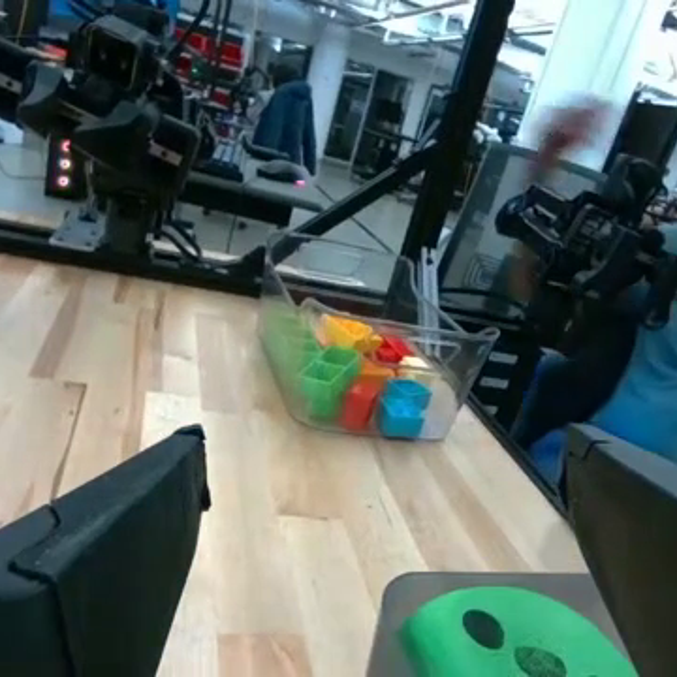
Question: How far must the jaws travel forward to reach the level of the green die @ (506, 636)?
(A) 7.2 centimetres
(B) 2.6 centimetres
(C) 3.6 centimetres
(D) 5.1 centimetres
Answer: A

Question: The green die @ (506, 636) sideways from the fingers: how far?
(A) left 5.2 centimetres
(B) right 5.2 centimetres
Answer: B

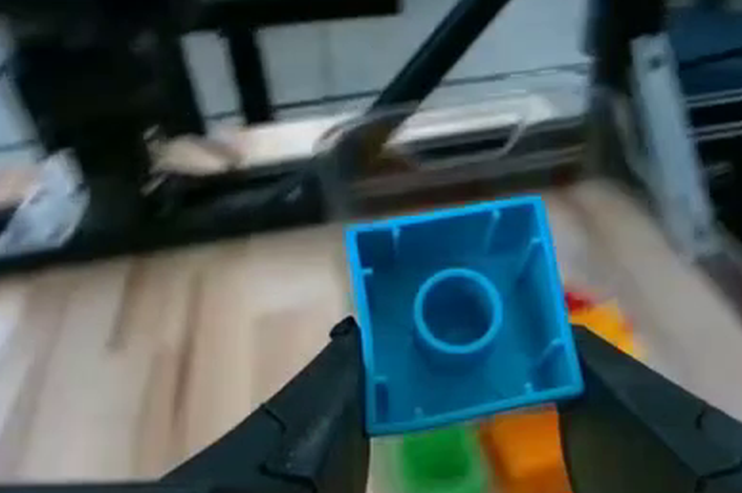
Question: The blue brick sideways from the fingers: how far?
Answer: left 0.2 centimetres

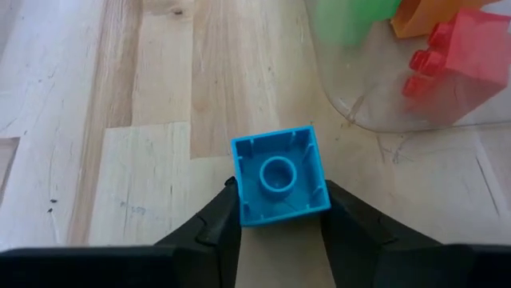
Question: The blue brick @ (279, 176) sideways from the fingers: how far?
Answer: left 0.2 centimetres

